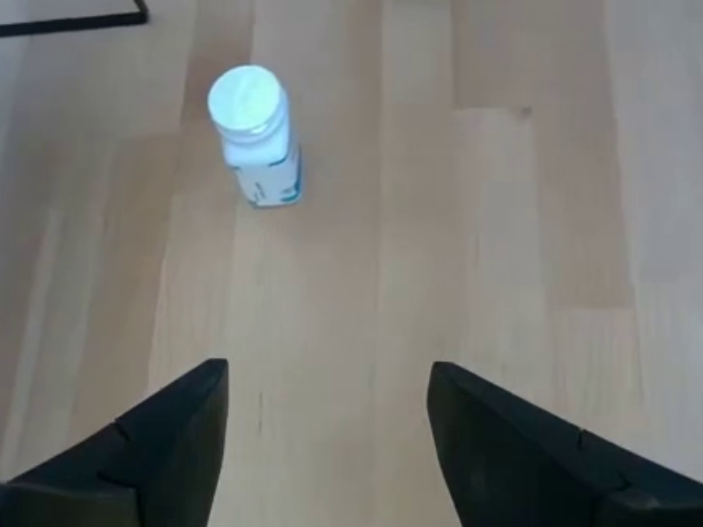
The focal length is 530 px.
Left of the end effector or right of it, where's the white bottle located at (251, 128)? left
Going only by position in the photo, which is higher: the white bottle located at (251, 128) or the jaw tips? the white bottle located at (251, 128)
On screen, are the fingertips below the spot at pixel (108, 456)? no
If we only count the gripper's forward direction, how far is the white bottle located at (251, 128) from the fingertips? approx. 18.3 centimetres
